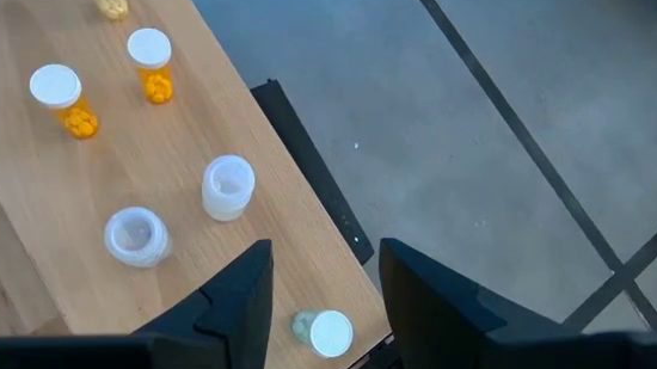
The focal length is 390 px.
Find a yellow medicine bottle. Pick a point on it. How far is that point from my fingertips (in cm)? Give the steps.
Where the fingertips would meet: at (333, 253), depth ≈ 10.9 cm
Yellow medicine bottle: at (55, 84), depth ≈ 22.7 cm
Forward = object depth − fingertip depth = 22.7 − 10.9 = 11.8 cm
Right of the fingertips ≈ -15.3 cm
Down from the fingertips ≈ -8.0 cm
Straight-line distance = √(forward² + right² + down²) = √(11.8² + (-15.3)² + (-8.0)²) = 20.9 cm
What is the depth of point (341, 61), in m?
1.561
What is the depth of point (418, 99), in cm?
160.3
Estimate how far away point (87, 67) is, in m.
0.299
